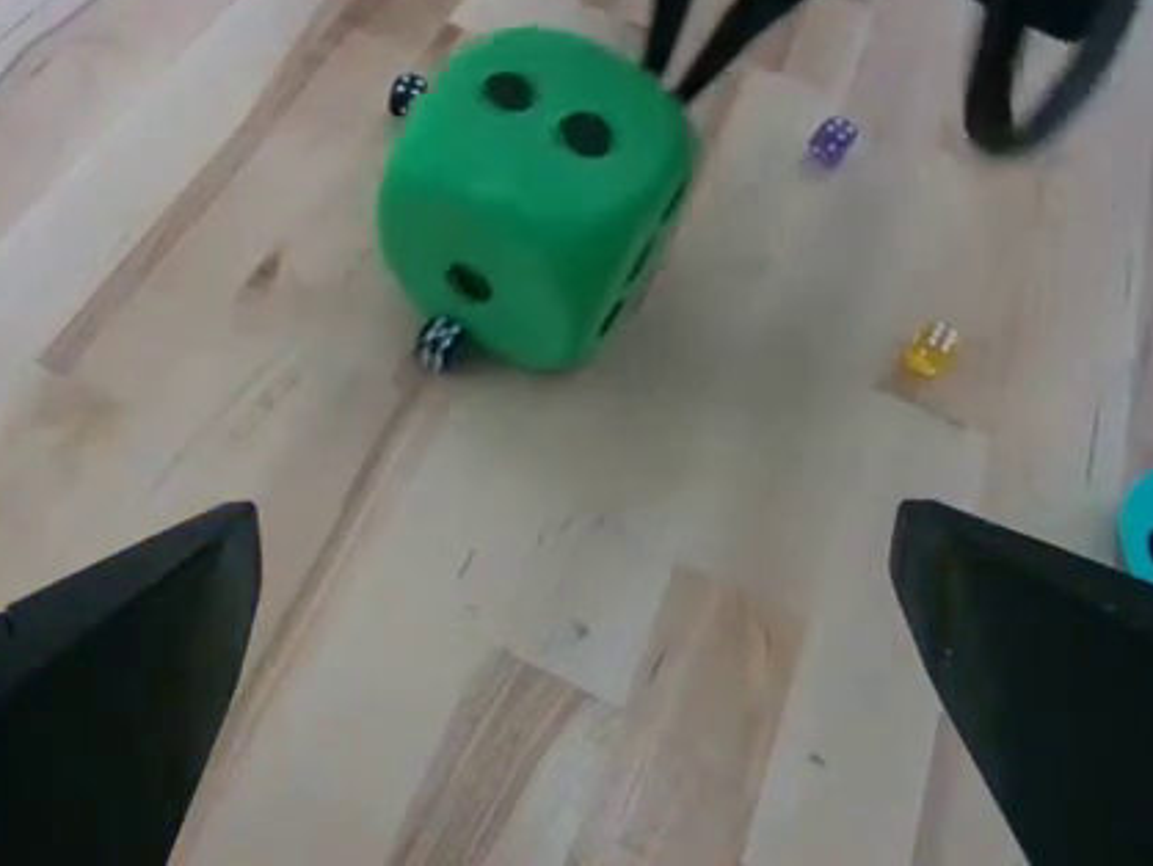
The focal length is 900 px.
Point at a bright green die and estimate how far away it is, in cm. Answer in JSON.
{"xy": [544, 147], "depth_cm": 25.7}
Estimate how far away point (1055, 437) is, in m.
0.314
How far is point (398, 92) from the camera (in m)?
0.357
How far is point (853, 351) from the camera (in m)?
0.326
